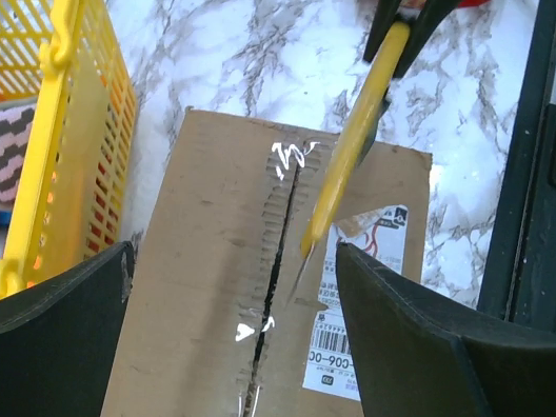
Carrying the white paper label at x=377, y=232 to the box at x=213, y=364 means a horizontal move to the left in the frame.
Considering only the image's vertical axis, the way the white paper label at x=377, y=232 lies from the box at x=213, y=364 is up.
